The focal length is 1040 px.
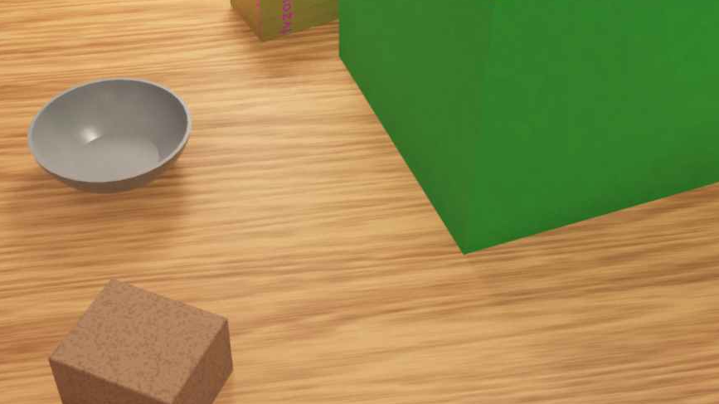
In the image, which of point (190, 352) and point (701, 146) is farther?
point (701, 146)

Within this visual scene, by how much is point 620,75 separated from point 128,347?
0.363 meters

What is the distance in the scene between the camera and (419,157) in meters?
0.801

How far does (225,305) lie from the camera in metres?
0.725

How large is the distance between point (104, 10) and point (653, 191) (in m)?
0.529

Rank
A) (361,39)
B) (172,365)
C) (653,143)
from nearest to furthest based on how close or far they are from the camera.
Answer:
(172,365)
(653,143)
(361,39)

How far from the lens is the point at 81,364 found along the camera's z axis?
62.0cm

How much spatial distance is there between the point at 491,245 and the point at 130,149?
297 millimetres

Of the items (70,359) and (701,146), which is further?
(701,146)

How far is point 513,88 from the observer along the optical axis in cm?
66.6

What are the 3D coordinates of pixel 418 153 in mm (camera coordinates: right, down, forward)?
(45, -38, 801)

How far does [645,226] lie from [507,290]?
12.8 cm

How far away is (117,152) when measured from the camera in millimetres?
832

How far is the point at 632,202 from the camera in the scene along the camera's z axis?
799 millimetres

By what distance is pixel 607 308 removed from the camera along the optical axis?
0.729 meters

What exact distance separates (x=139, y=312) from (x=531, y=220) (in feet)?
0.960

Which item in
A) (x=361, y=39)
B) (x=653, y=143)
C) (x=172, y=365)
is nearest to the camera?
(x=172, y=365)

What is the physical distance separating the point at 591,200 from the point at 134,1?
482 millimetres

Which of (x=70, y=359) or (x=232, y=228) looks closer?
(x=70, y=359)

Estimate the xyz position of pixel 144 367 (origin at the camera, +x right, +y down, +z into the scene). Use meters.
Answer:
(-0.127, 0.098, 0.619)

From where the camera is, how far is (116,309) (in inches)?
25.63

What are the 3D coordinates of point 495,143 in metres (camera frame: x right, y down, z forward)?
(0.091, -0.039, 0.695)

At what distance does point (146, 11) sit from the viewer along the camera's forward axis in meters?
0.982
